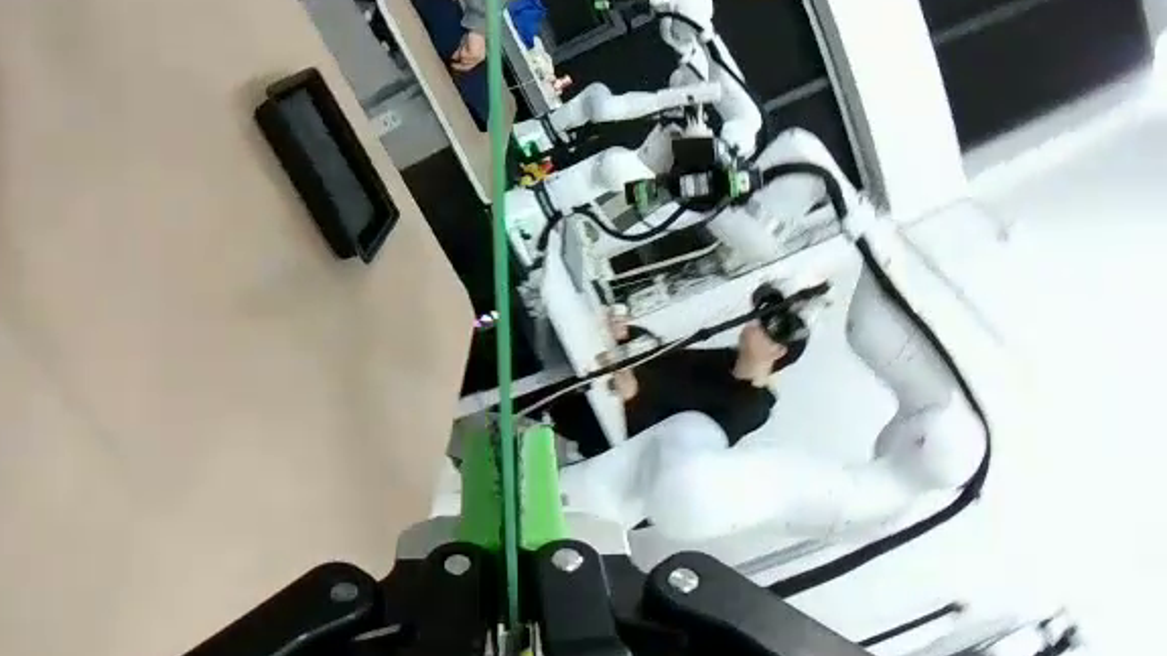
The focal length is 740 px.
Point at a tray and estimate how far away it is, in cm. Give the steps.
Location: (325, 167)
Endpoints: (278, 81), (376, 250)
Apparent span = sqrt((376 - 278)^2 + (250 - 81)^2) = 195 px
Real span ≈ 18.9 cm
Depth = focal length * real span / apparent span = 740 * 18.9 / 195 = 71.7 cm
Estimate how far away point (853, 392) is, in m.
3.555
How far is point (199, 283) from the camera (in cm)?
47.1
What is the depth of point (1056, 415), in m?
2.604
